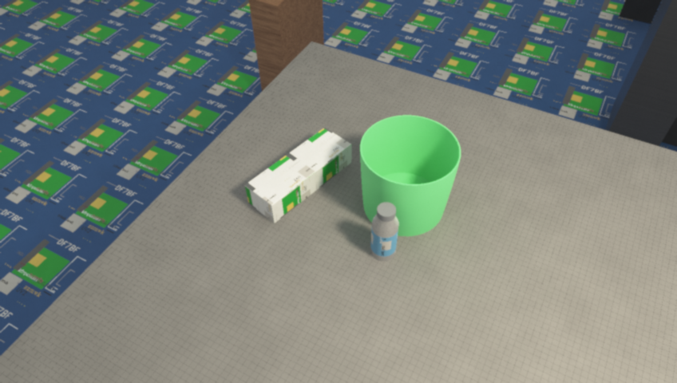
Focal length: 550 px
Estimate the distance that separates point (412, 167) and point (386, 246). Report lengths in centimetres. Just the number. 20.9
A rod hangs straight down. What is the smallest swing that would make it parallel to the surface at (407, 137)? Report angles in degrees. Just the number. 3
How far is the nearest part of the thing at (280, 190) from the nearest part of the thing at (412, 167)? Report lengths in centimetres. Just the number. 6.6
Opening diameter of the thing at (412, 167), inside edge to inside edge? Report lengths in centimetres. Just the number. 16.3
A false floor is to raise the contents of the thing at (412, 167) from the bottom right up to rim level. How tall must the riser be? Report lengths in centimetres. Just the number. 13.7
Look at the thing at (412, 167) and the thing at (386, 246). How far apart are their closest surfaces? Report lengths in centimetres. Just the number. 1.2
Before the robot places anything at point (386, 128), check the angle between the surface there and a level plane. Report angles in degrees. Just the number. 88
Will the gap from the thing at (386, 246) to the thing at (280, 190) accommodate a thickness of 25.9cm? no
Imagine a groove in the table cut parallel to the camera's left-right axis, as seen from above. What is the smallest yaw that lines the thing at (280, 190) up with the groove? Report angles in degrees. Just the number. 47
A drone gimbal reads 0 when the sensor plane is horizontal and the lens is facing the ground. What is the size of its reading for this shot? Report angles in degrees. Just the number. 41
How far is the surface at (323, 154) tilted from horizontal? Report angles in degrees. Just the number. 0
